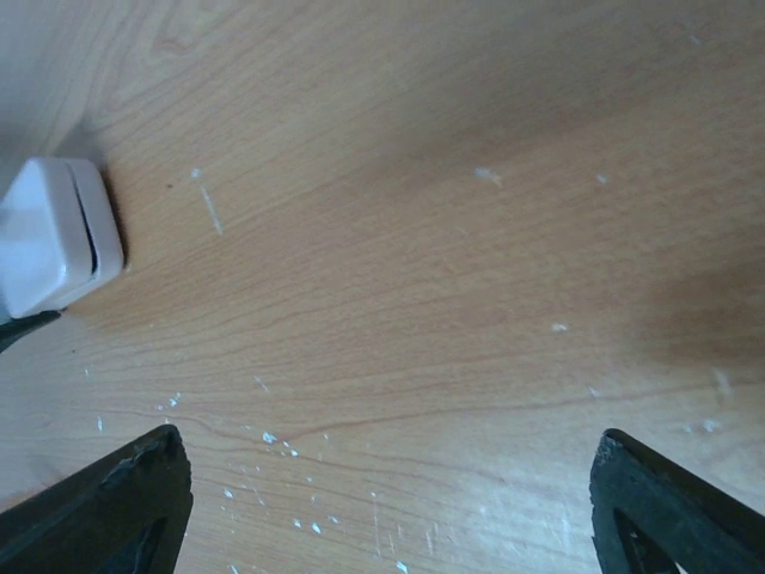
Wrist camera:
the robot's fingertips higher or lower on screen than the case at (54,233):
Lower.
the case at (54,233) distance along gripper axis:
152 millimetres.
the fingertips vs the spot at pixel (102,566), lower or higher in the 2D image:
Higher.
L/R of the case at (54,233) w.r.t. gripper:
Left.
